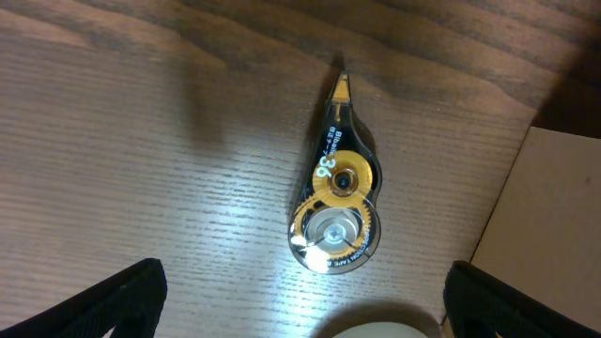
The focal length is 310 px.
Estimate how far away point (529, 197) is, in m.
0.147
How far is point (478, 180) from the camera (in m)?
0.163
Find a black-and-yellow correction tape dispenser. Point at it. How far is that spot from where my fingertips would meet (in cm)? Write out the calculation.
Where the fingertips would meet: pixel (300, 277), depth ≈ 9.5 cm
Black-and-yellow correction tape dispenser: pixel (334, 226), depth ≈ 15.1 cm
Ahead = object depth − fingertip depth = 15.1 − 9.5 = 5.6 cm
Right of the fingertips ≈ 1.6 cm
Down from the fingertips ≈ -0.5 cm
Straight-line distance = √(ahead² + right² + down²) = √(5.6² + 1.6² + (-0.5)²) = 5.8 cm
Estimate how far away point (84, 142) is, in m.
0.144
